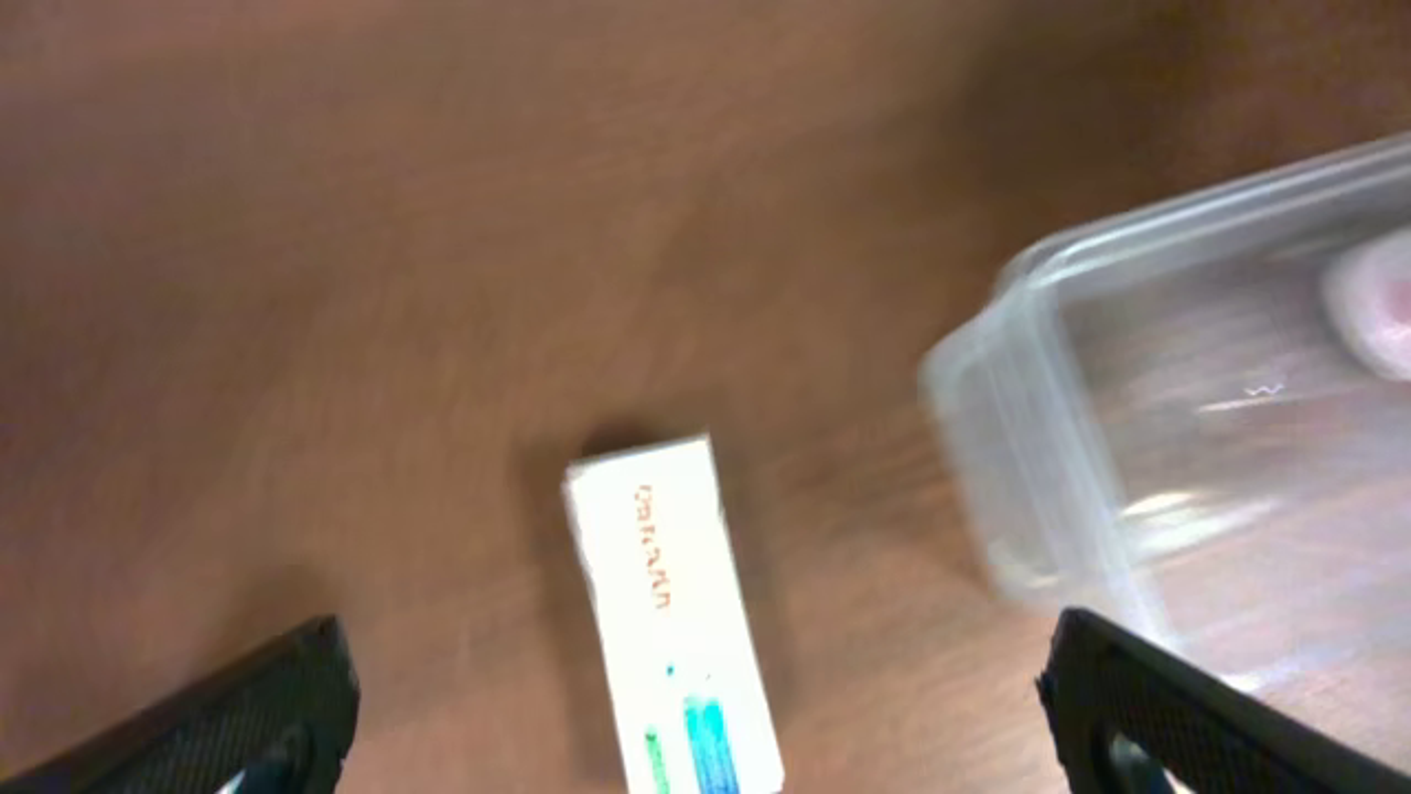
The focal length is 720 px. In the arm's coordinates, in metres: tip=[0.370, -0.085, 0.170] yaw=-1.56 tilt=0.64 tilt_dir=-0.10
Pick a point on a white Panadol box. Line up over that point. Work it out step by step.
White Panadol box: at (697, 739)
Where the gripper would land: (670, 577)
Offset right in the image ~ 0.010 m
Offset up in the image ~ -0.053 m
Image right, in the arm's axes = (cos(yaw), sin(yaw)) = (cos(-1.56), sin(-1.56)) = (0.011, -1.000)
Image up, in the arm's axes = (-sin(yaw), cos(yaw)) = (1.000, 0.011)
Move = offset right * image right + offset up * image up = 0.010 * (0.011, -1.000) + (-0.053) * (1.000, 0.011) = (-0.053, -0.011) m
Target = tip + move = (0.370, -0.085) + (-0.053, -0.011) = (0.317, -0.096) m
Length of the move = sqrt((-0.053)**2 + (-0.011)**2) = 0.054 m
Lined up before moving (within 0.02 m)? 0.054 >= 0.02, so no
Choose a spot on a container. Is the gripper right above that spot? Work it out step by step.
Container: at (1178, 431)
Where the gripper would land: (670, 577)
Offset right in the image ~ 0.216 m
Offset up in the image ~ 0.059 m
Image right, in the arm's axes = (cos(yaw), sin(yaw)) = (cos(-1.56), sin(-1.56)) = (0.011, -1.000)
Image up, in the arm's axes = (-sin(yaw), cos(yaw)) = (1.000, 0.011)
Move = offset right * image right + offset up * image up = 0.216 * (0.011, -1.000) + 0.059 * (1.000, 0.011) = (0.061, -0.215) m
Target = tip + move = (0.370, -0.085) + (0.061, -0.215) = (0.431, -0.300) m
Length of the move = sqrt(0.061**2 + (-0.215)**2) = 0.223 m
Lined up (within 0.02 m)? 0.223 >= 0.02, so no
